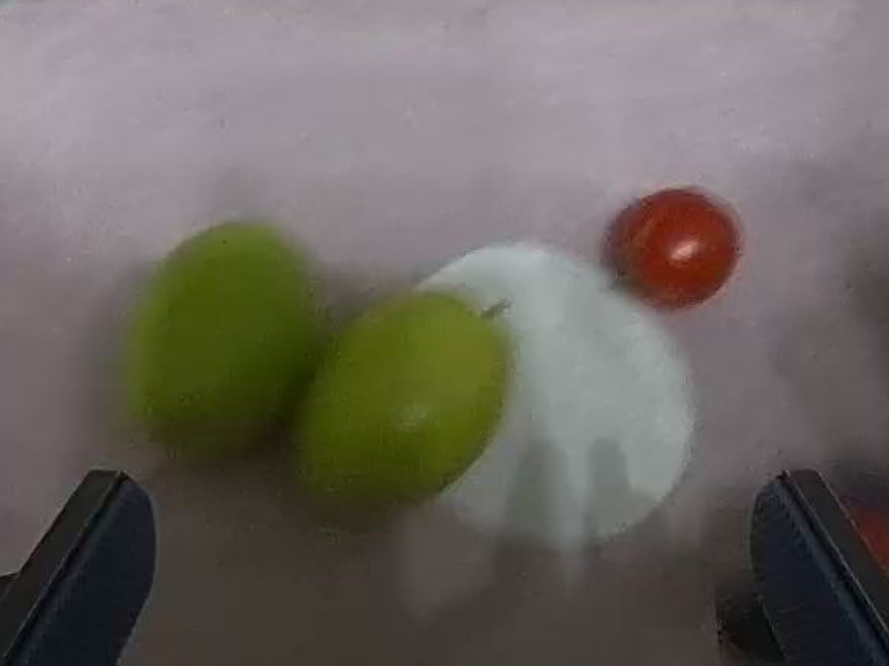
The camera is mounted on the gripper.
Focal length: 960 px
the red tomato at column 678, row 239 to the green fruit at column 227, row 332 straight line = 103 mm
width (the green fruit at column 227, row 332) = 33 mm
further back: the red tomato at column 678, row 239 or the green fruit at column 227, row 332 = the red tomato
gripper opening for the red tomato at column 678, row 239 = 30 mm
